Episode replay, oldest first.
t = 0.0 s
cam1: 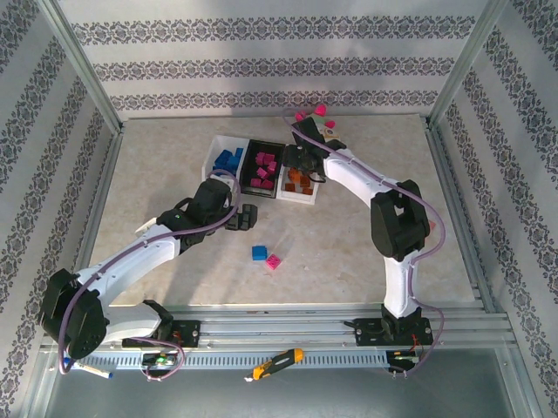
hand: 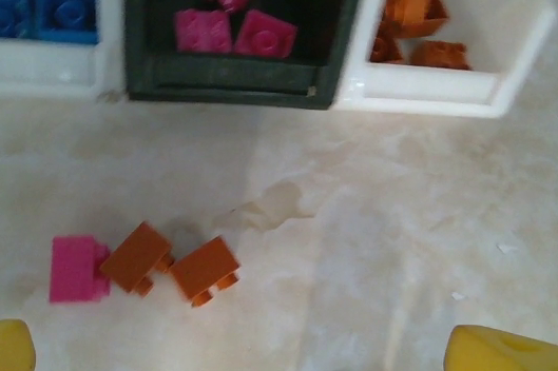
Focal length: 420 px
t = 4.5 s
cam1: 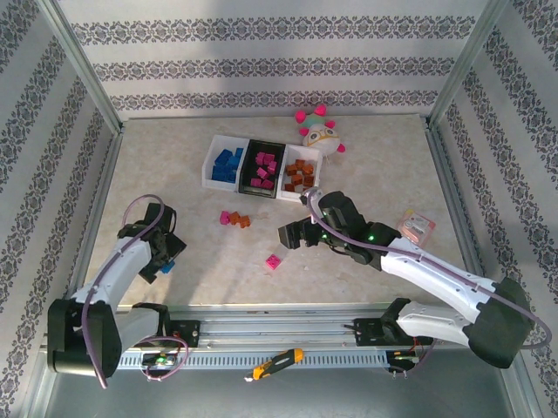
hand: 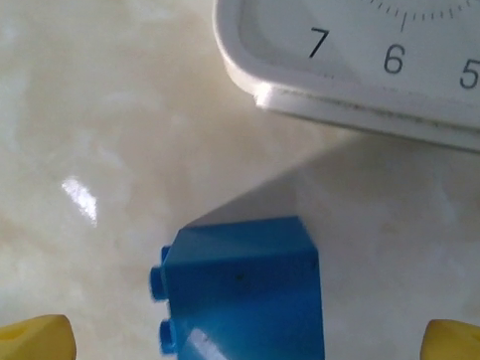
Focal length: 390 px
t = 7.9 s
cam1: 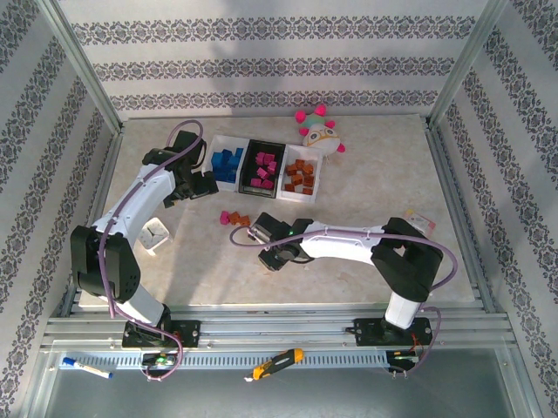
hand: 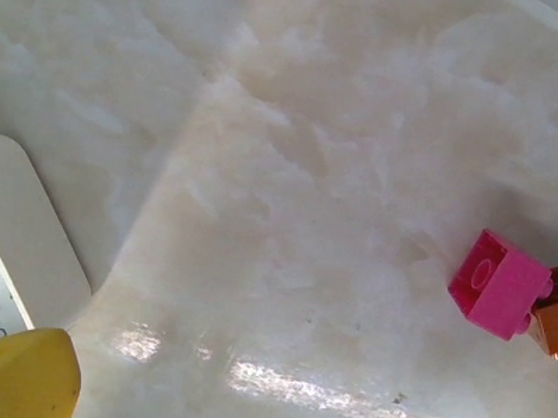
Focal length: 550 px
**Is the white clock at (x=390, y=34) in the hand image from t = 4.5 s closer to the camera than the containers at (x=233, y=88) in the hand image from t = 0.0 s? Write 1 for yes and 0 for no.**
1

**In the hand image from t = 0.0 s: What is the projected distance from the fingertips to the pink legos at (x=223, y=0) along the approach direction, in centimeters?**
21.7 centimeters

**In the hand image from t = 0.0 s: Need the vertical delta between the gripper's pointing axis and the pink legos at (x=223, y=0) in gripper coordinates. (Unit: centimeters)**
up: 6.7 centimeters

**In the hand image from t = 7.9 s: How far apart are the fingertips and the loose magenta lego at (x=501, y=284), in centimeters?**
12.5 centimeters

